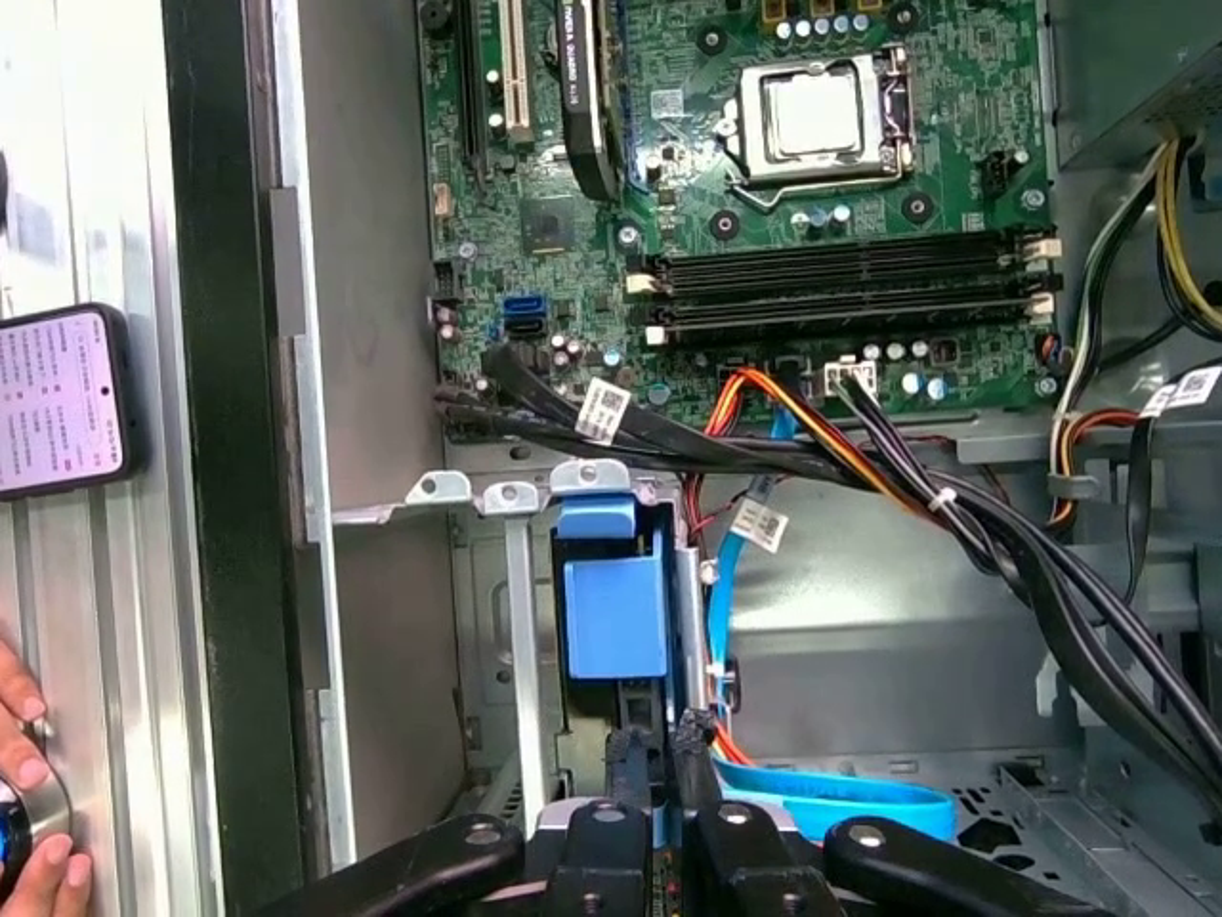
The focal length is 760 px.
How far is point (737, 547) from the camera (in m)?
0.266
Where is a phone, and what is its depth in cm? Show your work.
Position in the image: (69, 430)
Edge pixels: (52, 311), (71, 488)
Apparent span = sqrt((71 - 52)**2 + (488 - 311)**2) = 178 px
Physical span ~ 8.0 cm
Distance from the camera = focal length * physical span / apparent span = 760 * 8.0 / 178 = 34.2 cm
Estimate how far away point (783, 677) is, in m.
0.318
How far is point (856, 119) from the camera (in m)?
0.293
